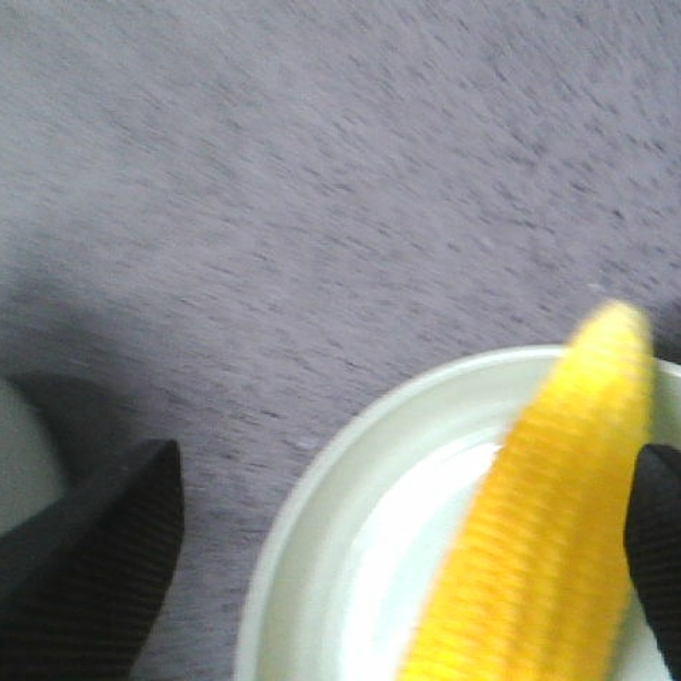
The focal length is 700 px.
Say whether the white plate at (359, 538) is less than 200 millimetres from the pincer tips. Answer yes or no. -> Yes.
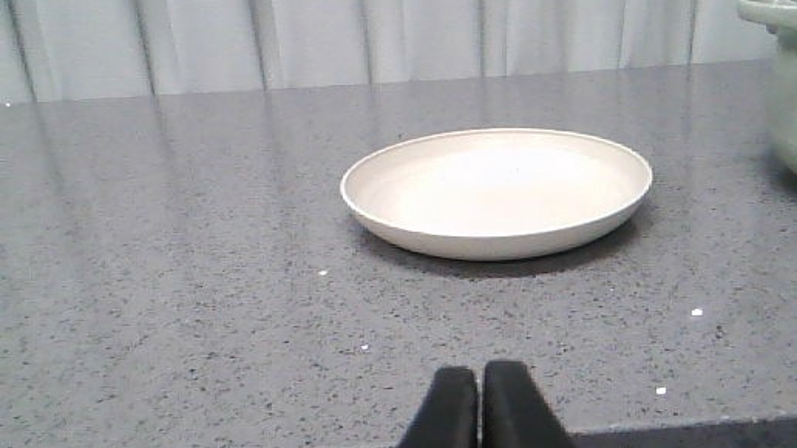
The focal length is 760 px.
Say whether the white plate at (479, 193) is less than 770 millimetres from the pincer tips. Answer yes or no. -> Yes.
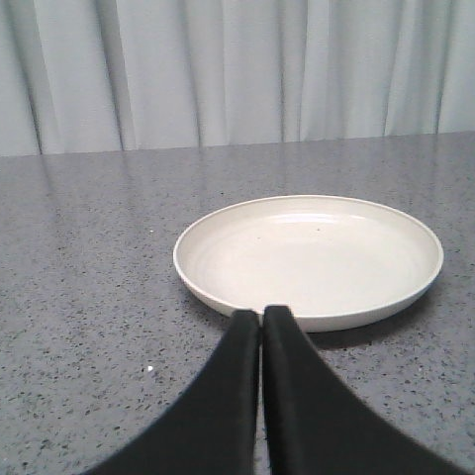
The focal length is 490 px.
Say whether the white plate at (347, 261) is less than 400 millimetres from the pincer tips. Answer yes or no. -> Yes.
